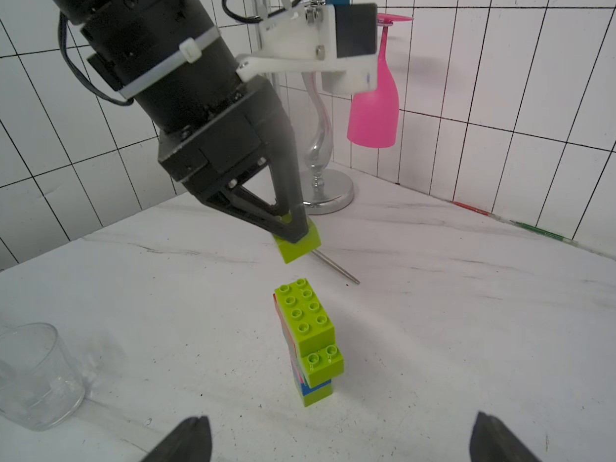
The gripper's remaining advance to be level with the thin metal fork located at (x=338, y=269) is 365mm.
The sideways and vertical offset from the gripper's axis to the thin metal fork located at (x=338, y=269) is 6mm to the left and 162mm down.
